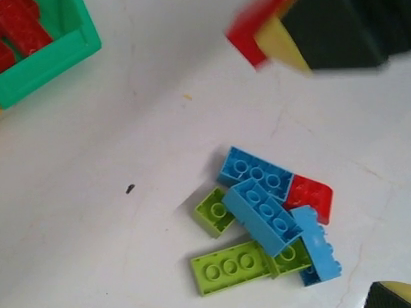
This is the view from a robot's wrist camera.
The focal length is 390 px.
Operator: tool tip to the loose bricks at (270, 218), distance please
Measure in millimeters. A rough figure will do. Just the number.
Robot: 263
Operator: How far does the hand have to reach forward to get level with the green bin at (45, 71)? Measure in millimeters. A rough figure will do. Just the number.
Robot: 300
Operator: If I wanted my jaws lined up with the green bin at (45, 71), how far would I slide sideways? Measure in millimeters. A rough figure will do.
Robot: left by 113
